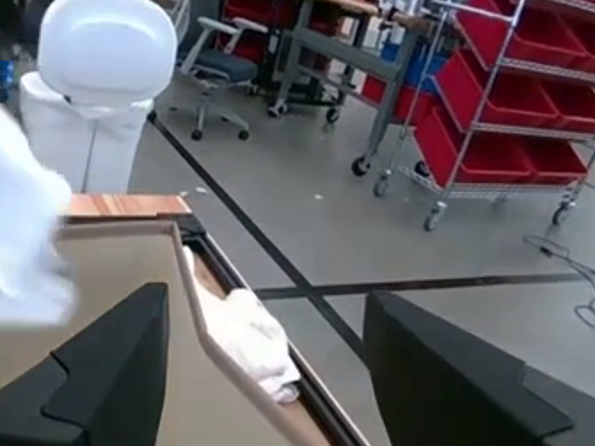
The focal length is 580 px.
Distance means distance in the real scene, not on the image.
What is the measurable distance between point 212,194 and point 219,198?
4.6 cm

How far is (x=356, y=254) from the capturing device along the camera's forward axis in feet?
8.930

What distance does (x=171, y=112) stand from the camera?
12.829 feet

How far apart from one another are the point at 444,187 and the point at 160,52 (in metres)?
1.914

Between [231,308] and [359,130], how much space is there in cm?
417.6

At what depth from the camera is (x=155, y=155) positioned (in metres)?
3.150

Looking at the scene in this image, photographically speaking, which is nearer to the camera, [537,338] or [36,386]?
[36,386]

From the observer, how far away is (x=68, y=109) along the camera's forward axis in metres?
1.831

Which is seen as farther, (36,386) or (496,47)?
(496,47)

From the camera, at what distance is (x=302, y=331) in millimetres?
2057

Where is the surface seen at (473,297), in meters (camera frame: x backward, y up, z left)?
(-2.671, -0.328, -0.759)

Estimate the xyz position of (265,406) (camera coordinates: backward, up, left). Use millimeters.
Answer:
(-286, -90, 17)

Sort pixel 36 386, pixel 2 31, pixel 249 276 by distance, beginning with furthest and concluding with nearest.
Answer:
pixel 249 276
pixel 2 31
pixel 36 386

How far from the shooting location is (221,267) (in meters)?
0.763

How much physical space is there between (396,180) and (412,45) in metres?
0.868

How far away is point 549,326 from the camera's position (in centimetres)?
263.9

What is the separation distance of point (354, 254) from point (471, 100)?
105.8 cm

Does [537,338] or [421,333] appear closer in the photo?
[421,333]

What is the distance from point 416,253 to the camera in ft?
9.622

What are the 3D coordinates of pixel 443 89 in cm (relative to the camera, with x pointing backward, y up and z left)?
(-326.5, 73.0, -77.7)

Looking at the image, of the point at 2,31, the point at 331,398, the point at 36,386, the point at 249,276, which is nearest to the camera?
the point at 36,386

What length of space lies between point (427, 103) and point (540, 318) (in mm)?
1388

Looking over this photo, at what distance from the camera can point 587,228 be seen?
13.095 feet
